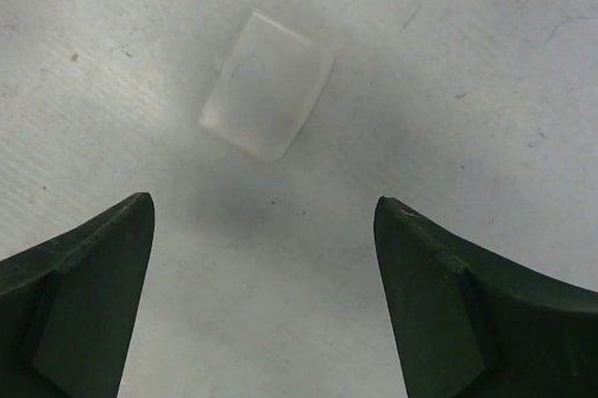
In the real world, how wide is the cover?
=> 4 cm
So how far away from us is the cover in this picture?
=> 18 cm
